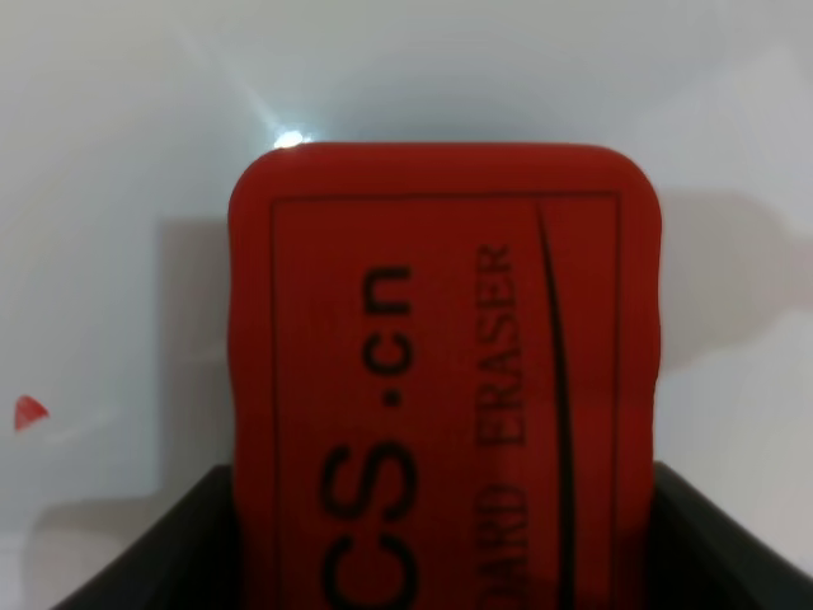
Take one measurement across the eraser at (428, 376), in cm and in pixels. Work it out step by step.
Actual size ≈ 5.0 cm
Endpoints: (231, 376), (656, 376)
Size in the image = 656 - 231 = 425 px
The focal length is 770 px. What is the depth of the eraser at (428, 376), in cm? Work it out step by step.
Depth = focal length * actual size / size in the image = 770 * 5.0 / 425 = 9.1 cm
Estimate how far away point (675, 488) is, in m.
0.095
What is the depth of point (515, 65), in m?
0.113
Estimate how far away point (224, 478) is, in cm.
9.9
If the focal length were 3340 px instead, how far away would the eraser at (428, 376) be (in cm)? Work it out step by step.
Depth = focal length * actual size / size in the image = 3340 * 5.0 / 425 = 39.3 cm
